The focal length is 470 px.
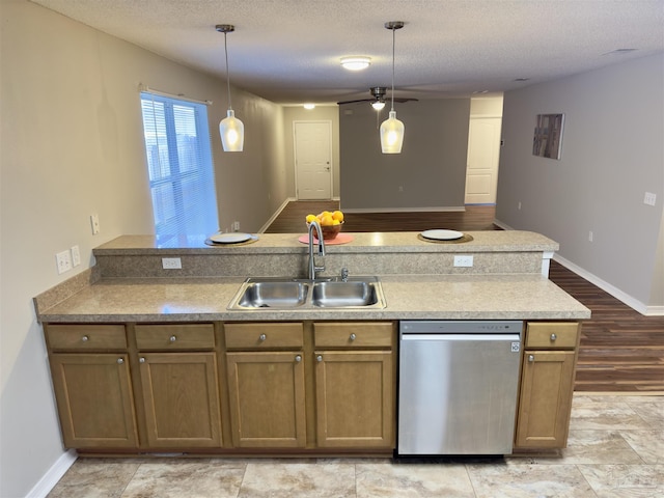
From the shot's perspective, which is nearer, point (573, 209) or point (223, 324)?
point (223, 324)

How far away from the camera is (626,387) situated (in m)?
3.09

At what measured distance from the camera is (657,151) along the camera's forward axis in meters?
3.94

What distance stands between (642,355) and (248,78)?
173 inches

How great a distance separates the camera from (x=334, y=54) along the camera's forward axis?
360 cm

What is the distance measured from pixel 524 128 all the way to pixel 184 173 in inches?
200

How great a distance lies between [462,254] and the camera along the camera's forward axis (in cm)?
270

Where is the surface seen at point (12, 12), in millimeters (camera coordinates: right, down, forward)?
(-1348, -997, 1994)

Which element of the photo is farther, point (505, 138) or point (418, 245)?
point (505, 138)

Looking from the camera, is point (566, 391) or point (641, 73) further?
point (641, 73)

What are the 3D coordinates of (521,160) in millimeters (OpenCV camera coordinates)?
(2820, -1321, 7027)

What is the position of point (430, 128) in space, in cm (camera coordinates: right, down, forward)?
(192, -237, 924)

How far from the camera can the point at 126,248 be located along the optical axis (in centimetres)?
268

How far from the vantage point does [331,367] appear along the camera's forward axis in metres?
2.29

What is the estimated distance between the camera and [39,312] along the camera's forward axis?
2195mm

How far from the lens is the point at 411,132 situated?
9281 mm

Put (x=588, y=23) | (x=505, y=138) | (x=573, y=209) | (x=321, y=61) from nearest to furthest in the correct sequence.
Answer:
1. (x=588, y=23)
2. (x=321, y=61)
3. (x=573, y=209)
4. (x=505, y=138)

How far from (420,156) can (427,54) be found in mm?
5794

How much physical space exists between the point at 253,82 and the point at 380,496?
15.1ft

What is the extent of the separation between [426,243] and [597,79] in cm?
345

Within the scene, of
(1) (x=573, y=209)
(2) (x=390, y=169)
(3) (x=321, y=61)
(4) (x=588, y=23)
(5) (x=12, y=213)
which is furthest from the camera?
(2) (x=390, y=169)

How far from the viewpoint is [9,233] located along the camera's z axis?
1.99 meters

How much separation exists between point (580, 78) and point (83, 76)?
16.1 feet
